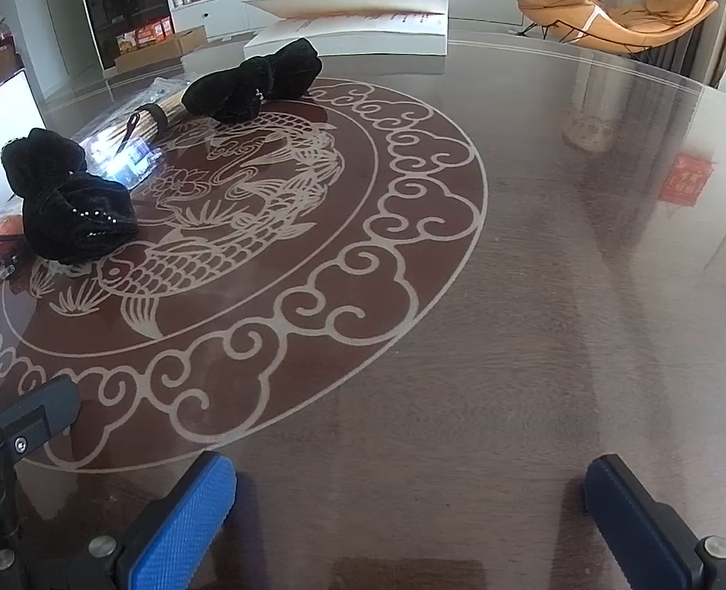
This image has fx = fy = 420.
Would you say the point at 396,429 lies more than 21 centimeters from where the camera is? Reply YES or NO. NO
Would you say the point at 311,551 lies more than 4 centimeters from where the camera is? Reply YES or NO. YES
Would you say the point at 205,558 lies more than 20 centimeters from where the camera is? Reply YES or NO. NO
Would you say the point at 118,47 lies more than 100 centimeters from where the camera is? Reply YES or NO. YES
